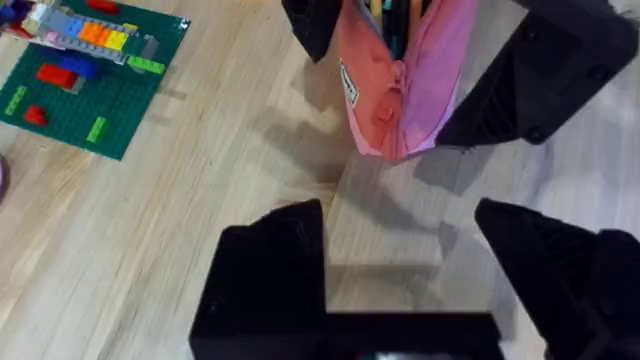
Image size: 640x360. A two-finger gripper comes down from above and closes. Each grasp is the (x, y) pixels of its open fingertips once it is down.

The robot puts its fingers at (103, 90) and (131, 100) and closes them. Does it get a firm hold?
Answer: No

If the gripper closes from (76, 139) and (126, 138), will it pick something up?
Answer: Yes

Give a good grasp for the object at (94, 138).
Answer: [[88, 155], [118, 112]]

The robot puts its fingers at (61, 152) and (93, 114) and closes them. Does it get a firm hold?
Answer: No

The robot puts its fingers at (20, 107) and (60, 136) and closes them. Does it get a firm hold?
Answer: Yes

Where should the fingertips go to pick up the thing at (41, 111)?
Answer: [[24, 134], [58, 103]]

